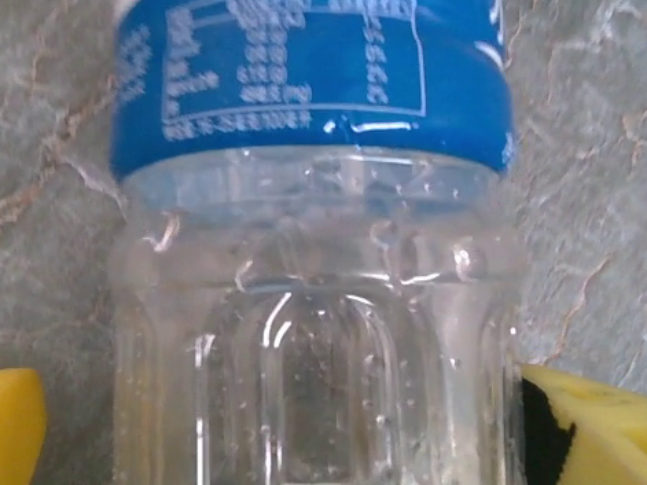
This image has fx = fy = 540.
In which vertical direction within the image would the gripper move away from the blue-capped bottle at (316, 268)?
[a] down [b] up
a
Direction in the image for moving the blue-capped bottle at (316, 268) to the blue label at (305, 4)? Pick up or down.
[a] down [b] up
b
